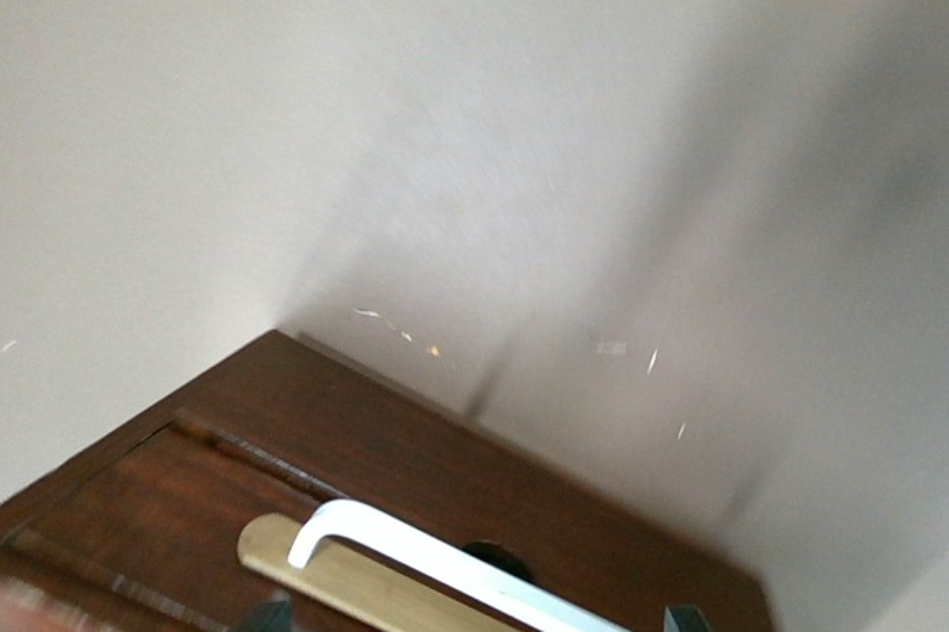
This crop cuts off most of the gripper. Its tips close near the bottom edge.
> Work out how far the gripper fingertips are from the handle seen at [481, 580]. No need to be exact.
It measures 69 mm.
